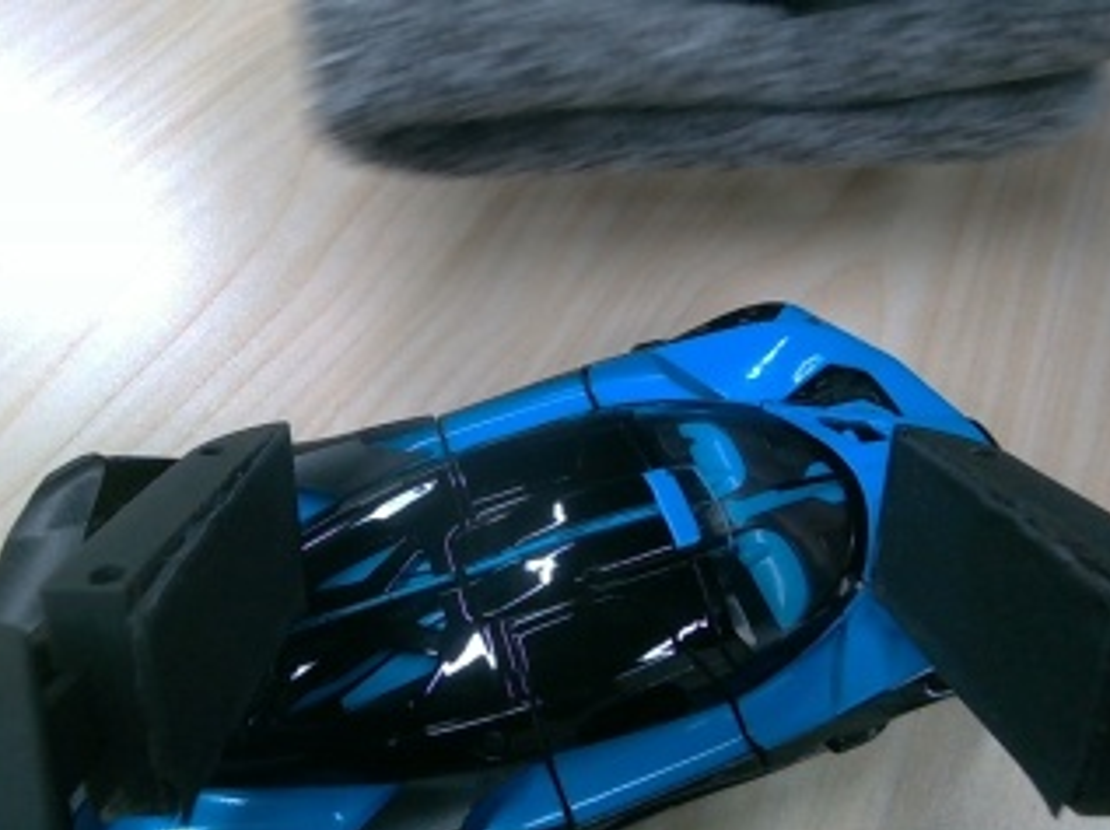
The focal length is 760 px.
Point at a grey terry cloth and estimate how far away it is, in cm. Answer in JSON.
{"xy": [470, 85], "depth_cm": 13.0}
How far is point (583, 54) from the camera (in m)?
0.13
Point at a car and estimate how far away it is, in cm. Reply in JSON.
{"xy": [593, 635], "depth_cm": 9.8}
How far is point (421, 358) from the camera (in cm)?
15.6
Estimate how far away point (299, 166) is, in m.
0.19
